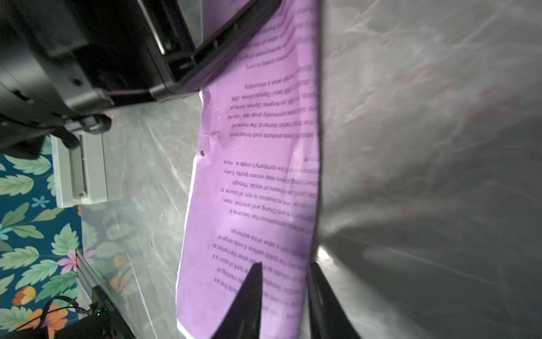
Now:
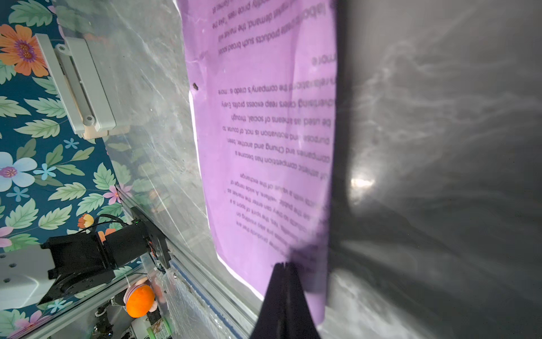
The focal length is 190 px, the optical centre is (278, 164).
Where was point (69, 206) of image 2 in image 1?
[11, 276]
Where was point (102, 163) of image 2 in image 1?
[68, 224]
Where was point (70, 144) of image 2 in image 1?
[39, 202]
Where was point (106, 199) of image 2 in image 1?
[59, 267]
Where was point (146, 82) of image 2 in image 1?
[162, 193]
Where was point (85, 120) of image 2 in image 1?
[75, 196]
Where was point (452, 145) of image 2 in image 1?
out of view
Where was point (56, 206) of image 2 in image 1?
out of view
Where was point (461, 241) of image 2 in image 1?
out of view
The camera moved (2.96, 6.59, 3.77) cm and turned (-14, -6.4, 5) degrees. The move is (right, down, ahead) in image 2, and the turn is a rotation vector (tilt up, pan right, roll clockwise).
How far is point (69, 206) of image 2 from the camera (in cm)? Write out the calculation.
In image 1: (11, 276)
Lens distortion: small, but non-square pixels can throw off triangulation
Depth by eye ≈ 53.8 cm
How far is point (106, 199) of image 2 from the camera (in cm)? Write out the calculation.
In image 1: (59, 267)
Lens distortion: small, but non-square pixels can throw off triangulation
Depth by eye ≈ 59.1 cm
